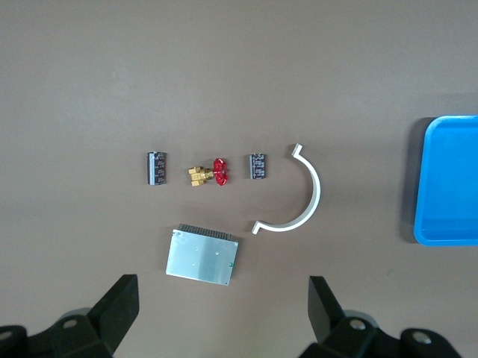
> How far would the fingers have to move in a straight line to touch the silver metal box located at column 202, row 253?
It's 42.1 centimetres.
> The white curved plastic clip located at column 304, row 216 — depth?
Depth: 57.9 centimetres.
> What is the lateral distance, with direction, from the gripper tips to the white curved plastic clip located at column 304, row 216?
Close to 13.5 centimetres right.
